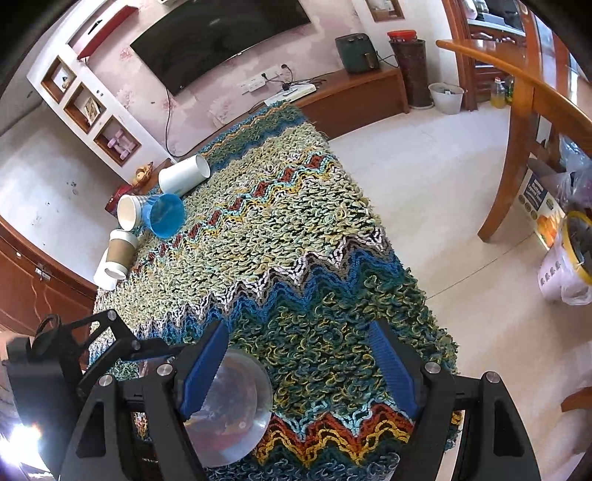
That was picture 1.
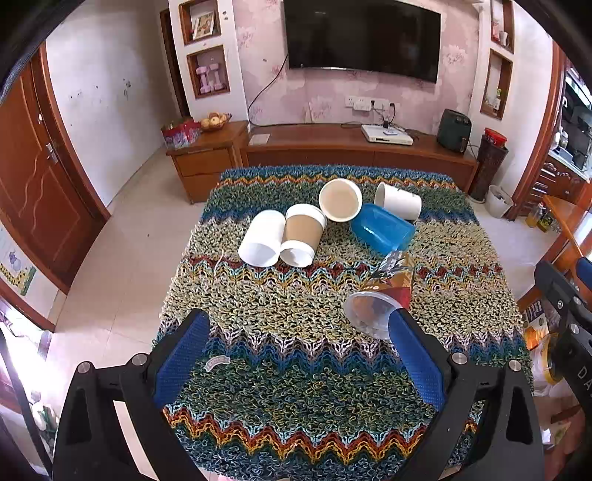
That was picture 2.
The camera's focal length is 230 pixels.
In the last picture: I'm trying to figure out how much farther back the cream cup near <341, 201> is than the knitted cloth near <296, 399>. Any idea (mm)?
129 millimeters.
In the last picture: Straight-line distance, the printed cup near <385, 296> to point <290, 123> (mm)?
1652 millimeters.
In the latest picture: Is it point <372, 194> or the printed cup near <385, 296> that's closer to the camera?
The printed cup near <385, 296>.
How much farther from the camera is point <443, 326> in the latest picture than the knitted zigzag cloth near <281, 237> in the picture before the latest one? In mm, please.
52 millimeters.
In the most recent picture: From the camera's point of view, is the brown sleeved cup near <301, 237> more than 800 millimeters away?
No.
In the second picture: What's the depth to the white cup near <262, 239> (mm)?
345 millimeters.
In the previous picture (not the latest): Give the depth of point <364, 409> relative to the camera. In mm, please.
127 millimeters.
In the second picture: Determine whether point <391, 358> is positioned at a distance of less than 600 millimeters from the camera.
Yes.
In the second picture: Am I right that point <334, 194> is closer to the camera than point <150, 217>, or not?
Yes.
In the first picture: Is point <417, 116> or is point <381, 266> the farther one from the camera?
Point <417, 116>.
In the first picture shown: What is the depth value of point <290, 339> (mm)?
174 millimeters.
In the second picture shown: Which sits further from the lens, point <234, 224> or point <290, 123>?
Point <290, 123>.
